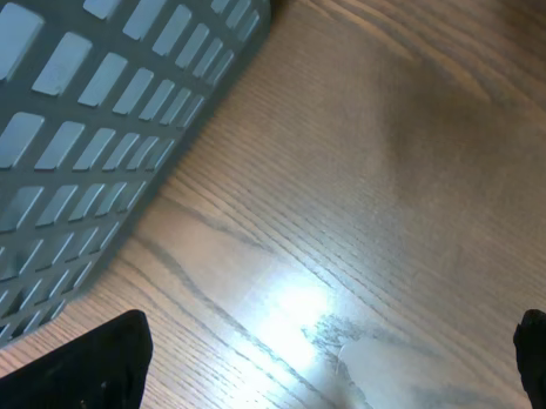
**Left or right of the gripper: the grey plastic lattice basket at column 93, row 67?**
left

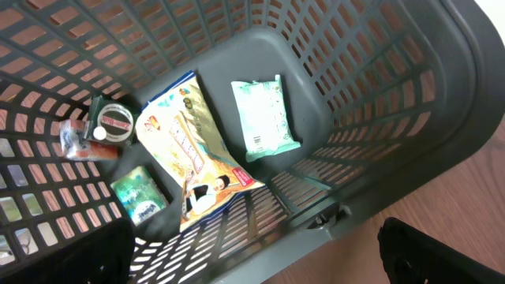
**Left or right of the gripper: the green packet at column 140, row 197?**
left

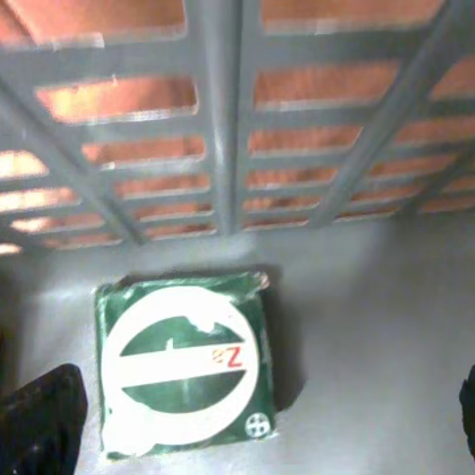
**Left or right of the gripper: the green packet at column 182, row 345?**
left

